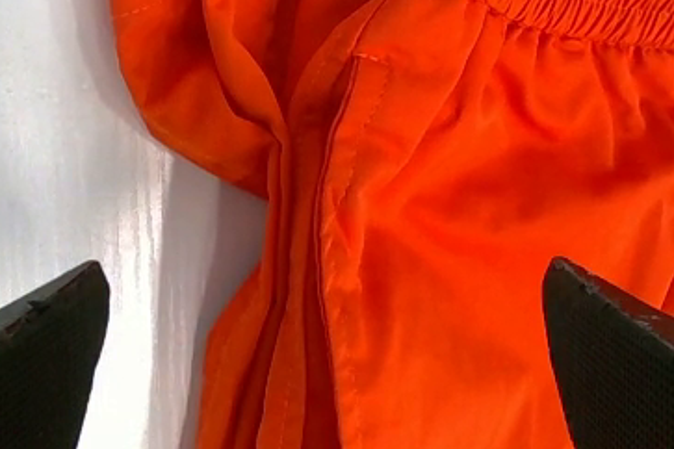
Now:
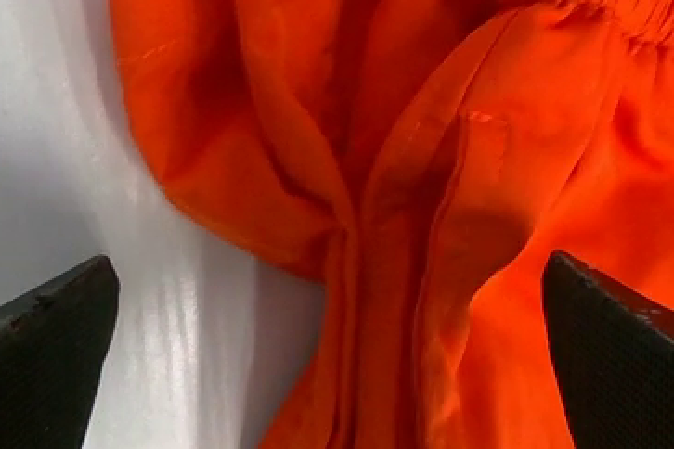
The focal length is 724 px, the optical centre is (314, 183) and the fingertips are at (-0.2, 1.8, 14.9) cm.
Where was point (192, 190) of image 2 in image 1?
[164, 114]
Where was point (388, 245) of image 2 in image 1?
[303, 153]
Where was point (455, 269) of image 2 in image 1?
[347, 167]
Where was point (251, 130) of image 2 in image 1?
[211, 71]
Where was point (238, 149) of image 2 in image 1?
[202, 85]
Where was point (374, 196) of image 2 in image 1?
[294, 115]
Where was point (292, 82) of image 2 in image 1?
[240, 35]
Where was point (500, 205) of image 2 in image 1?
[382, 123]
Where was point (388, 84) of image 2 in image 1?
[312, 41]
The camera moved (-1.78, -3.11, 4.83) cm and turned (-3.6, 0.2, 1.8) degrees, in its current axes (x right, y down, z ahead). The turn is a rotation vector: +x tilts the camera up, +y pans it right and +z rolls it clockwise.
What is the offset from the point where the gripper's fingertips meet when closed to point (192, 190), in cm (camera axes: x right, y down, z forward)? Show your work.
In image 1: (164, 114)
Lens distortion: small
Without the rotation = (164, 114) rotated by (3.6, -0.2, -1.8) degrees = (157, 73)
Parallax in y = 73 - 190 = -117 px
Pixels from centre = 73 - 183 = -110 px
Depth = (focal length * move down - pixels from centre * move ahead) / parallax = (724 * (-3.11) - (-110) * 4.83) / (-117) = (-2251.64 - (-531.3)) / (-117) = -1720.34 / (-117) = 14.7 cm
Right of the camera = (x - centre x) * depth / focal length = (192 - 314) * 14.7 / 724 = -2.5 cm
Down from the camera = (y - centre y) * depth / focal length = (190 - 183) * 14.7 / 724 = 0.1 cm
From the fingertips = (right, down, depth) - fingertips = (-2.5, 0.1, 14.7) - (-0.2, 1.8, 14.9) = (-2.3, -1.7, -0.2) cm
Between the fingers? maybe
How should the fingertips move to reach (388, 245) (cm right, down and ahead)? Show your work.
In image 1: (303, 153)
Lens distortion: small
Without the rotation = (303, 153) rotated by (3.6, -0.2, -1.8) degrees = (299, 108)
Parallax in y = 108 - 245 = -137 px
Pixels from centre = 108 - 183 = -75 px
Depth = (focal length * move down - pixels from centre * move ahead) / parallax = (724 * (-3.11) - (-75) * 4.83) / (-137) = (-2251.64 - (-362.25)) / (-137) = -1889.39 / (-137) = 13.8 cm
Right of the camera = (x - centre x) * depth / focal length = (388 - 314) * 13.8 / 724 = 1.4 cm
Down from the camera = (y - centre y) * depth / focal length = (245 - 183) * 13.8 / 724 = 1.2 cm
From the fingertips = (right, down, depth) - fingertips = (1.4, 1.2, 13.8) - (-0.2, 1.8, 14.9) = (1.6, -0.6, -1.1) cm
Between the fingers? maybe
